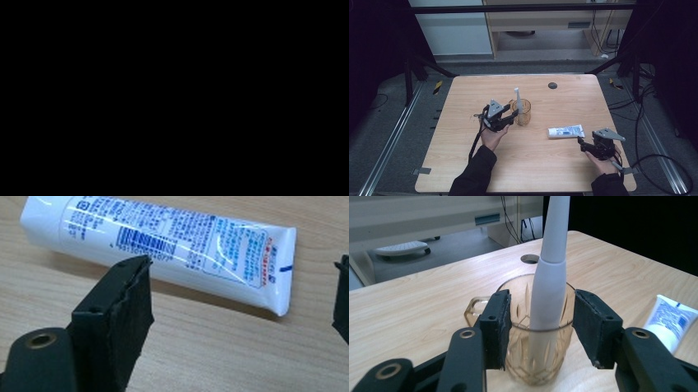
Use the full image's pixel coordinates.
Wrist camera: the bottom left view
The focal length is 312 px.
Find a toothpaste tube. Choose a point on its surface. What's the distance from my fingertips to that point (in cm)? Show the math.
Where the fingertips would meet: pixel (241, 274), depth ≈ 11.2 cm
Toothpaste tube: pixel (165, 246), depth ≈ 16.5 cm
Forward = object depth - fingertip depth = 16.5 - 11.2 = 5.3 cm
Right of the fingertips ≈ -3.6 cm
Down from the fingertips ≈ -1.1 cm
Total distance = √(forward² + right² + down²) = √(5.3² + (-3.6)² + (-1.1)²) = 6.5 cm
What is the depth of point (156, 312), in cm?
17.1
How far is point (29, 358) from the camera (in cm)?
6.0
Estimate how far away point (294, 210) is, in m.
0.215
